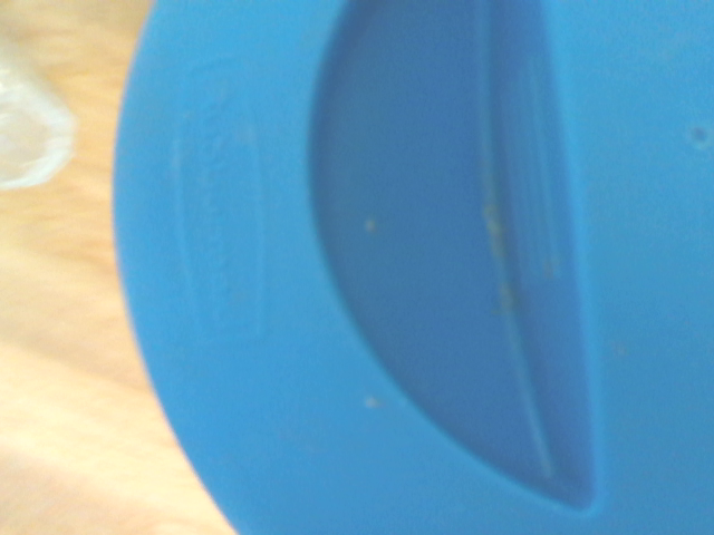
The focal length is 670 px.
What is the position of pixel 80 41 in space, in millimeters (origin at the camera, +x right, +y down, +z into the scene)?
(-168, -133, 413)

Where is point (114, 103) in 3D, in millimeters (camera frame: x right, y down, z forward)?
(-147, -95, 410)

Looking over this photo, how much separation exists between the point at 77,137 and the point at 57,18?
7.7cm

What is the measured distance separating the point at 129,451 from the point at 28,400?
0.064 metres

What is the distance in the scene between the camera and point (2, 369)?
38.7 centimetres

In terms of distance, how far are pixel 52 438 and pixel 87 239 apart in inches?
4.50

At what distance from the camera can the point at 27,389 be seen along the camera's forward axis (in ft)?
1.265

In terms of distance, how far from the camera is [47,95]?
1.319ft

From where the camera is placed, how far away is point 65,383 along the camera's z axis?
386 millimetres

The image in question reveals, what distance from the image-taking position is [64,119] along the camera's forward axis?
403mm

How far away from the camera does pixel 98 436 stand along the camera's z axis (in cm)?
38.2

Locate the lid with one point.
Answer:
(280, 336)

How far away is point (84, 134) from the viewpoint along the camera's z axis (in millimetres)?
405

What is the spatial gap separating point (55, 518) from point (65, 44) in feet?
0.906

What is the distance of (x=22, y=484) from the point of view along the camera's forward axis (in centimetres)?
37.7
